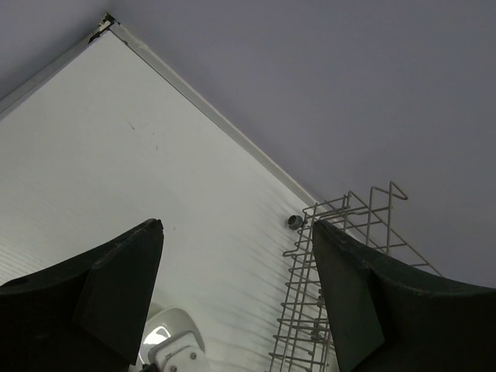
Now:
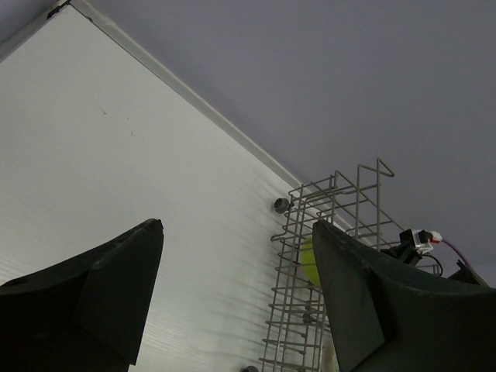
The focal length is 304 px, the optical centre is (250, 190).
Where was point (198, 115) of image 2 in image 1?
[218, 132]
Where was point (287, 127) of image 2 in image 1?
[303, 147]
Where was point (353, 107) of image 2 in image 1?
[368, 130]
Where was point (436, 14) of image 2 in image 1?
[449, 47]
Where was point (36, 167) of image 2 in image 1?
[69, 175]
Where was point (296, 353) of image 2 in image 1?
[302, 369]
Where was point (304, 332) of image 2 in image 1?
[312, 350]
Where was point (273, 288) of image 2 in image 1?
[282, 303]
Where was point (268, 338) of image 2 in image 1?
[275, 352]
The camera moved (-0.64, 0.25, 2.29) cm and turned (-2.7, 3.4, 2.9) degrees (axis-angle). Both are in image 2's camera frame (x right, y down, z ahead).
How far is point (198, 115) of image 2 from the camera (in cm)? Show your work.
In image 1: (218, 132)
Lens distortion: small
With the camera's turn undone = (218, 132) rotated by (2.7, -3.4, -2.9) degrees = (196, 119)
Shift in y = 119 − 115 = 4 px, too small to triangulate
Depth ≈ 59.9 cm
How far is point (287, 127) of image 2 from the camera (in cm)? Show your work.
In image 1: (303, 147)
Lens distortion: small
With the camera's turn undone = (303, 147) rotated by (2.7, -3.4, -2.9) degrees = (282, 131)
Shift in x = 282 − 287 = -5 px, too small to triangulate
Depth ≈ 62.8 cm
